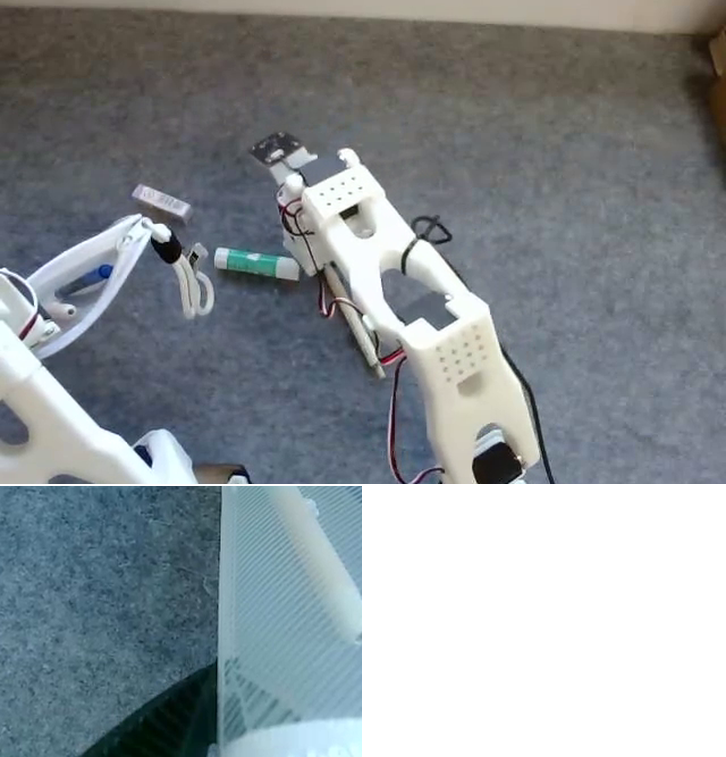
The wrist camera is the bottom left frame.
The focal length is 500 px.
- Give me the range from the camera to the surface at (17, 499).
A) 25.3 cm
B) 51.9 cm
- A)
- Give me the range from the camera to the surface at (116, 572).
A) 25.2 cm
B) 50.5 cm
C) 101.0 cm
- A)
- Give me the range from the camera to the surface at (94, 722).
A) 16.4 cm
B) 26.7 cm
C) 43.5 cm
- B)
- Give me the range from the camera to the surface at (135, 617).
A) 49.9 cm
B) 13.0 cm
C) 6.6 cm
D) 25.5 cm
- D)
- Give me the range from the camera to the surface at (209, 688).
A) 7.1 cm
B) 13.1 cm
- B)
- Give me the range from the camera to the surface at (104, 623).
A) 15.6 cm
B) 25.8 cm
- B)
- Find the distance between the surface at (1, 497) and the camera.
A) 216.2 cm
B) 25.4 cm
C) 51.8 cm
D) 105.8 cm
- B)
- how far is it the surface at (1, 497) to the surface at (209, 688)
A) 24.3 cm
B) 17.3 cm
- B)
